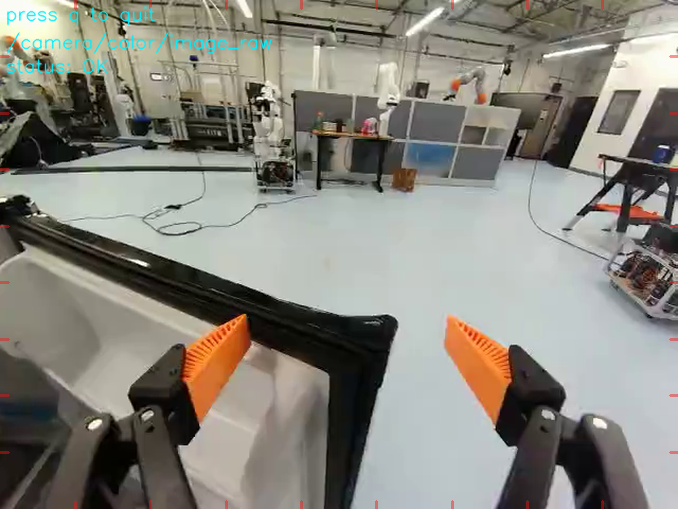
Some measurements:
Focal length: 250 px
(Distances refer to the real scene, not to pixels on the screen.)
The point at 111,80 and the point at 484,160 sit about 8.6 metres from each other.
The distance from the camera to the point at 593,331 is 1.4 metres.
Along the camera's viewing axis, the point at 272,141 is 3.0 metres out.
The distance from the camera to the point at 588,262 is 2.2 metres.
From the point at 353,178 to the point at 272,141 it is 1.4 metres.
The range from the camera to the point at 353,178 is 3.9 metres.
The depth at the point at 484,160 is 4.1 metres.
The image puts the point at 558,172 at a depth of 6.4 metres.
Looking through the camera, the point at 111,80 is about 5.9 metres away.
